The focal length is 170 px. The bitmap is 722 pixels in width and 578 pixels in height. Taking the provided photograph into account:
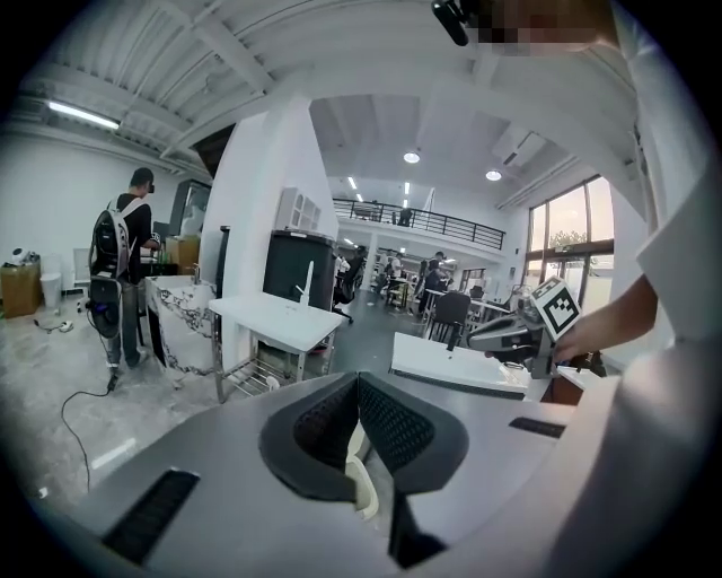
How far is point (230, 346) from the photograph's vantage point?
3.822ft

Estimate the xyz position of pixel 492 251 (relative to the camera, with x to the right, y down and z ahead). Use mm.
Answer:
(5587, -1613, 5891)

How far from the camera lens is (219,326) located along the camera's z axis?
1.211m

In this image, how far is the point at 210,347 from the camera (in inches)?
45.73

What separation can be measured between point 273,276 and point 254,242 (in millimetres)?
319

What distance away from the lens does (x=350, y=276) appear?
236.1 centimetres

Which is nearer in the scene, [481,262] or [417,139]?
[417,139]

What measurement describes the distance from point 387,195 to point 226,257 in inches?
283.41

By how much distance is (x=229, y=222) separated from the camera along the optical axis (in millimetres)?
1593

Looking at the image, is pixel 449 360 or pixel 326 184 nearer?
pixel 449 360

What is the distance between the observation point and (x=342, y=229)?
6.920 m

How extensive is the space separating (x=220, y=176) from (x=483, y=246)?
814.6cm

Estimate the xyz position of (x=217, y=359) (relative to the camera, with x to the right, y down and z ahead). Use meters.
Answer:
(-0.923, 0.459, 0.890)

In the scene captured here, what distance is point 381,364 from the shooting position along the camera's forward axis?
1552mm

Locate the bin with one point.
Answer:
(361, 483)

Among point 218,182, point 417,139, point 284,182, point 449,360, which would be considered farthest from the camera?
point 417,139

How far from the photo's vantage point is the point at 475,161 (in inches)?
177.88

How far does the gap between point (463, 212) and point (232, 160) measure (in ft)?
26.245
